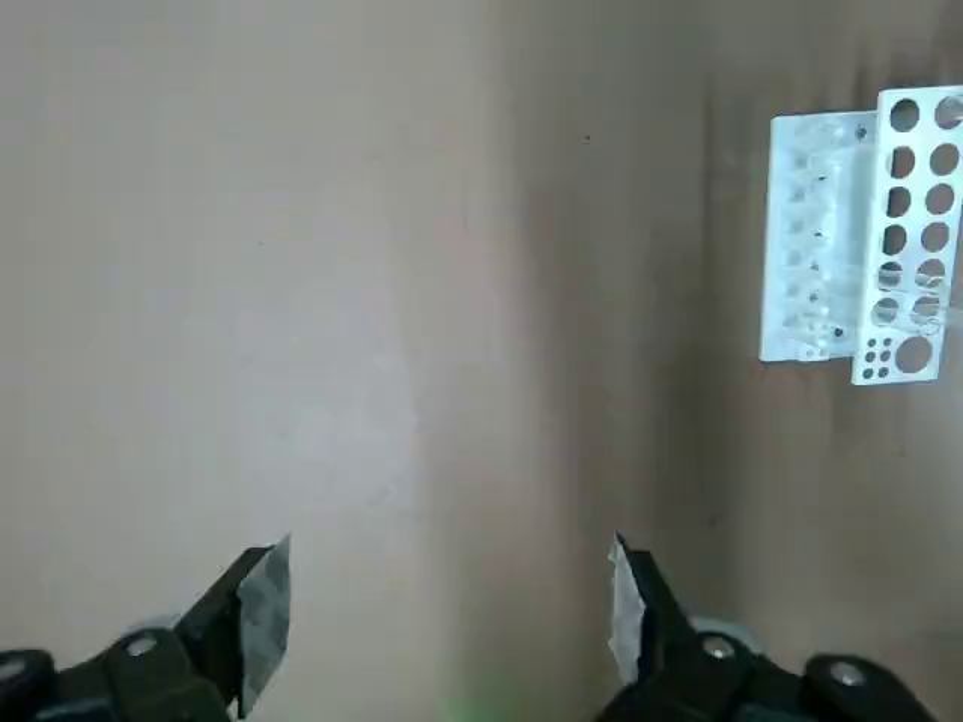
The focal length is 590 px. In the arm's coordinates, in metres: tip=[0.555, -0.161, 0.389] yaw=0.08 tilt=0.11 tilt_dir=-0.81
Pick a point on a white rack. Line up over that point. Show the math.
White rack: pixel (867, 285)
Going straight down, the gripper lands at: (452, 334)
Gap right in the picture ≈ 0.329 m
Gap up in the picture ≈ 0.050 m
Picture right, in the arm's axes = (cos(yaw), sin(yaw)) = (cos(0.08), sin(0.08)) = (0.997, 0.080)
Picture up, in the arm's axes = (-sin(yaw), cos(yaw)) = (-0.080, 0.997)
Move = gap right · picture right + gap up · picture up = 0.329 · (0.997, 0.080) + 0.050 · (-0.080, 0.997) = (0.324, 0.076) m
New position = tip + move = (0.555, -0.161) + (0.324, 0.076) = (0.879, -0.085) m
Length of the move = √(0.324² + 0.076²) = 0.333 m
Lined up before the move (within 0.02 m)? 0.333 ≥ 0.02, so no
